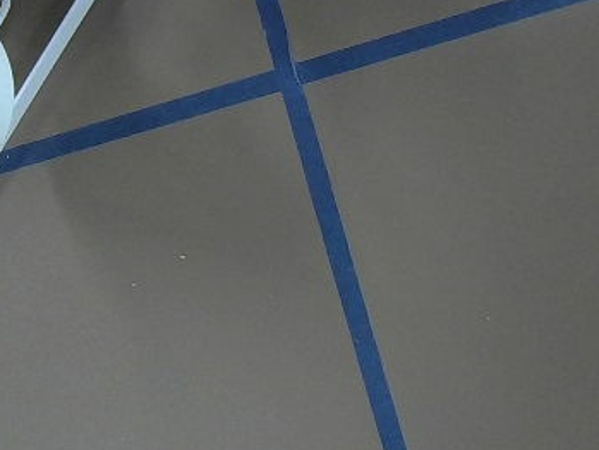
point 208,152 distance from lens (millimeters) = 353
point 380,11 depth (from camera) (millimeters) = 345
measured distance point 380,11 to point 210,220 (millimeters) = 118
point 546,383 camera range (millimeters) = 349
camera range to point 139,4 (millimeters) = 352
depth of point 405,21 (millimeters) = 345
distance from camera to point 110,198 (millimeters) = 357
